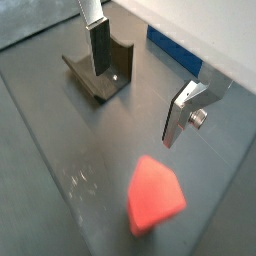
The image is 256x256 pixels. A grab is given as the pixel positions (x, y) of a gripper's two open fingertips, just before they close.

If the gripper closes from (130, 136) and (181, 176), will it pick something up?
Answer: No

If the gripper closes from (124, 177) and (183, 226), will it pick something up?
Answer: Yes

